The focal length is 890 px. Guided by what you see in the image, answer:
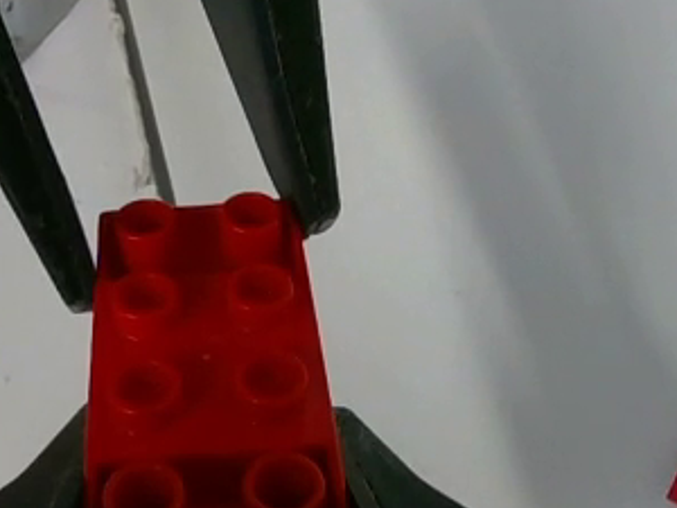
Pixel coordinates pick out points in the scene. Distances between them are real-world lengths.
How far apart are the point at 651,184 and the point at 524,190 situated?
4.2 centimetres

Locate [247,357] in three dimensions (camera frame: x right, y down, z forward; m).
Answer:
(-0.012, 0.014, 0.117)

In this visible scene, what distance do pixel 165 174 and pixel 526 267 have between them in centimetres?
19.5

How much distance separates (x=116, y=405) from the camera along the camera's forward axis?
0.11 metres

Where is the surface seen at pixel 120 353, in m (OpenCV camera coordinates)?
(-0.030, 0.013, 0.118)

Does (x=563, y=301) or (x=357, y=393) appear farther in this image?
(x=357, y=393)

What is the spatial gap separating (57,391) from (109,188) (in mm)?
111

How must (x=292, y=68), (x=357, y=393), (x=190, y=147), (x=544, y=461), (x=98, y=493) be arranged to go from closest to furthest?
1. (x=98, y=493)
2. (x=292, y=68)
3. (x=544, y=461)
4. (x=357, y=393)
5. (x=190, y=147)

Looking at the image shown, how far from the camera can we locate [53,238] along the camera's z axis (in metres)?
0.12

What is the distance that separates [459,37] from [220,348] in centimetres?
24.2

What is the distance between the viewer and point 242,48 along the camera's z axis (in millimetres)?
133

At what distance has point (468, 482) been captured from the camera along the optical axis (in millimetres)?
309

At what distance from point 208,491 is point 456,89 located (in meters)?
0.25

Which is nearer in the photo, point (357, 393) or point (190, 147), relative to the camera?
point (357, 393)

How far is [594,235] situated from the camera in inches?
11.55

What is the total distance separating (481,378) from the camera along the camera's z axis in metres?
0.31

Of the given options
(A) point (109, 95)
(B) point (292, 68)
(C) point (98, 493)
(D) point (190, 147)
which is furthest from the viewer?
(A) point (109, 95)

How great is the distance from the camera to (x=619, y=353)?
28.4cm

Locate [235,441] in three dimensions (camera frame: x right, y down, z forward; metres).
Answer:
(-0.013, 0.023, 0.108)

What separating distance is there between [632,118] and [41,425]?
33.2 centimetres

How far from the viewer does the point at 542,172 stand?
0.31m

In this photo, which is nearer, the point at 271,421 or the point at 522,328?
the point at 271,421

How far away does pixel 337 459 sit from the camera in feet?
0.35
